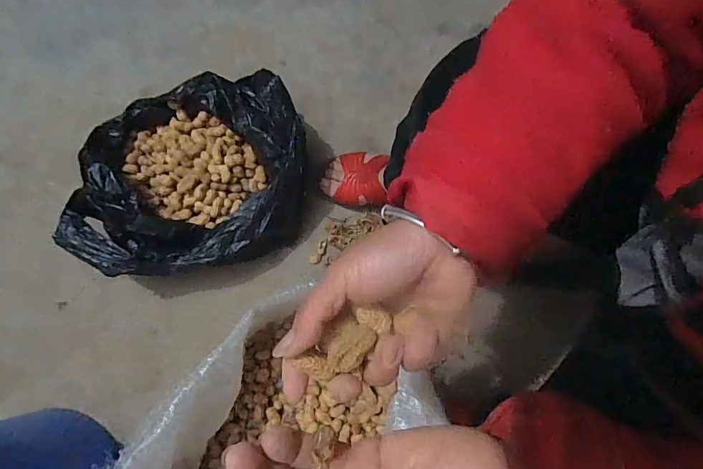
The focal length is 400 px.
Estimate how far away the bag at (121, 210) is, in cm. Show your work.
Edges: (66, 202), (306, 201)
Real size: about 34.7 cm
Size in pixels = sqrt((306 - 66)^2 + (202 - 201)^2) = 240 px
Depth = focal length * real size / size in pixels = 400 * 34.7 / 240 = 57.8 cm
